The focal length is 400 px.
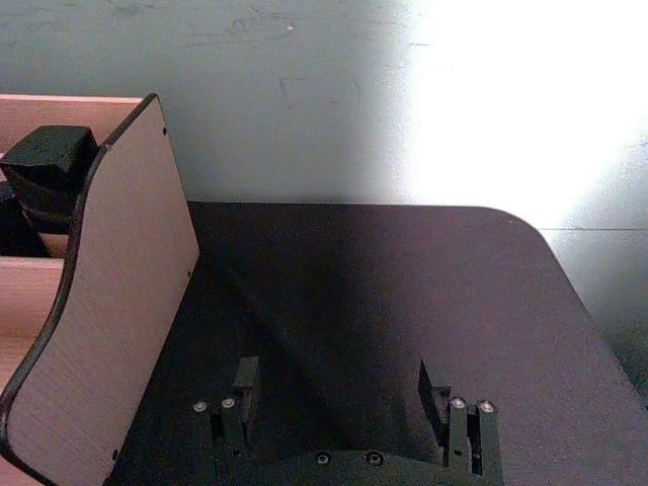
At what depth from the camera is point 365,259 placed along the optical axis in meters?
0.33

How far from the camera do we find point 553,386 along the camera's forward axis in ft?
0.83

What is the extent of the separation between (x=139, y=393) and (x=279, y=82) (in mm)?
253

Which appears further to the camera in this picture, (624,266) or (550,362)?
(624,266)

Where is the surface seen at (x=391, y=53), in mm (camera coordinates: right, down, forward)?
(55, -150, 312)

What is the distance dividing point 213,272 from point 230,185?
117 millimetres

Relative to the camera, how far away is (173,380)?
249mm

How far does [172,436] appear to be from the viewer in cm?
22.3

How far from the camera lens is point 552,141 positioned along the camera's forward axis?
0.36m

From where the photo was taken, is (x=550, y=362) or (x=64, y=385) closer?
(x=64, y=385)

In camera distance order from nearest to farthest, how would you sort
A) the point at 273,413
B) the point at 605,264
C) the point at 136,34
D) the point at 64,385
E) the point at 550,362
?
the point at 64,385, the point at 273,413, the point at 550,362, the point at 136,34, the point at 605,264

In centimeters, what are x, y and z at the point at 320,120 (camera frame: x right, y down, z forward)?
(-0.1, -10.8, 35.2)

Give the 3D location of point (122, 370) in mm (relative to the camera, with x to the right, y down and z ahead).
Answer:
(-109, 70, 217)

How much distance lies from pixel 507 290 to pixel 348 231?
13.9 cm

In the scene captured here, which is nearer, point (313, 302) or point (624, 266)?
point (313, 302)

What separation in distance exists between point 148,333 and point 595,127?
0.40 m

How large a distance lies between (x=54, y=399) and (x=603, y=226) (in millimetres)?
509

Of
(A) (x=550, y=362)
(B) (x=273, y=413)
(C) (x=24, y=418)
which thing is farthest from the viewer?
(A) (x=550, y=362)

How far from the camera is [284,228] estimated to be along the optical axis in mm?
358

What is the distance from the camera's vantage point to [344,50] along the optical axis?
311 millimetres

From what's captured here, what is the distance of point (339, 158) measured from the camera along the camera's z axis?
14.88 inches

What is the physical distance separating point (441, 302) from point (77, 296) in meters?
0.24

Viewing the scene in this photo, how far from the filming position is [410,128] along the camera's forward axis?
356 mm
